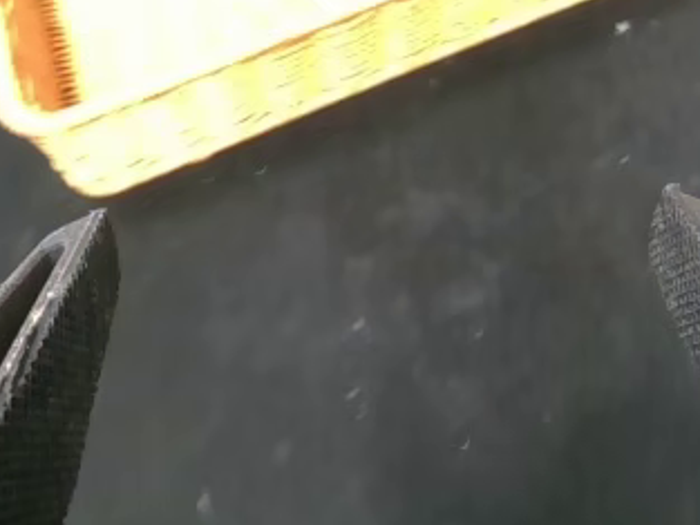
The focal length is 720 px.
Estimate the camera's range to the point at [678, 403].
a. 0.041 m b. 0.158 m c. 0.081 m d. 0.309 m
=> d
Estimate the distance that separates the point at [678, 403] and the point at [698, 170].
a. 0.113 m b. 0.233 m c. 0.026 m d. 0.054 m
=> a
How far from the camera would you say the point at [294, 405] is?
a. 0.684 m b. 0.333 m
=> b
